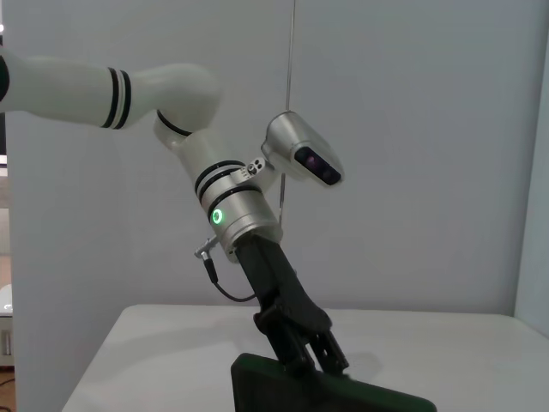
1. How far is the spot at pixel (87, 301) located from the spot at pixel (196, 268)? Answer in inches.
Looks like 6.6in.
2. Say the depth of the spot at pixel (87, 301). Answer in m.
Looks like 0.779m.
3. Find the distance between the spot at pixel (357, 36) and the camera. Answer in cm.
Depth: 73.9cm.
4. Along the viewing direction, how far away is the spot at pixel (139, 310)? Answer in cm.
It's roughly 74.5cm from the lens.
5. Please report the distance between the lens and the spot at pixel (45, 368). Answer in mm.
Its depth is about 796mm.
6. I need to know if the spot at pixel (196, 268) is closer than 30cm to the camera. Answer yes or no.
no
